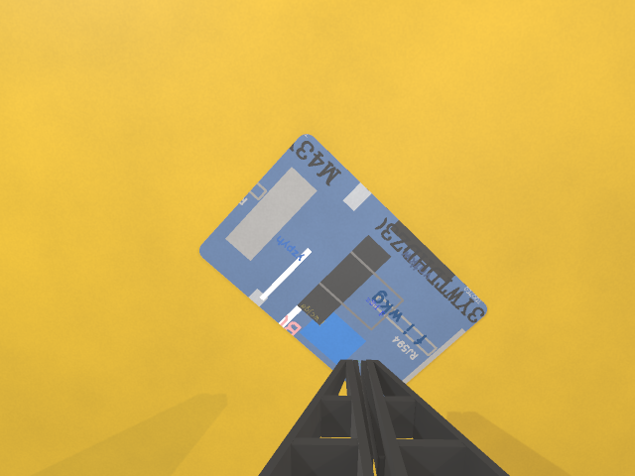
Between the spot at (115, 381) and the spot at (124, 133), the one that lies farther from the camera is the spot at (115, 381).
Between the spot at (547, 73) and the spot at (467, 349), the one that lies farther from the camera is the spot at (467, 349).
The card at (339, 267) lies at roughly 5 inches from the camera.
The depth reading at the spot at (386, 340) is 6 inches.
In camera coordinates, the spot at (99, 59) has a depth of 5 inches.
